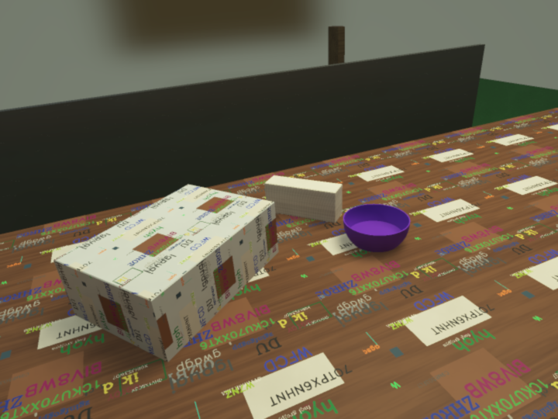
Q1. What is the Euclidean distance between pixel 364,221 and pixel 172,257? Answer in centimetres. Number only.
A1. 27

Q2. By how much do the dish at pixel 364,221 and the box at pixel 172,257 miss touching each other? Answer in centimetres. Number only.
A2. 8

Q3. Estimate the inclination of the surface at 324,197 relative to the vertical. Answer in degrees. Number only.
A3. 0

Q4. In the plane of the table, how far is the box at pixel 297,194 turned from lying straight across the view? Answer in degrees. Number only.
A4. 26

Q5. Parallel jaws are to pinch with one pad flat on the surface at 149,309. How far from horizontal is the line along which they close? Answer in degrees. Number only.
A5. 0

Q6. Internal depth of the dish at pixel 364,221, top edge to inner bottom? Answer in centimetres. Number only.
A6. 2

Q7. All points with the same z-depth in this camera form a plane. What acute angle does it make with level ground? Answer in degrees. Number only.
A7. 63

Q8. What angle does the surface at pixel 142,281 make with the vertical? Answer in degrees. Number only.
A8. 90

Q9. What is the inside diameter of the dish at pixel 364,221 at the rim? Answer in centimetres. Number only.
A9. 8

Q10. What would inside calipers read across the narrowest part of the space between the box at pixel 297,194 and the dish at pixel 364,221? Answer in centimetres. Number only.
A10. 2

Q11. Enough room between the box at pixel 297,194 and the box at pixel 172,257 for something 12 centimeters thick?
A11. no

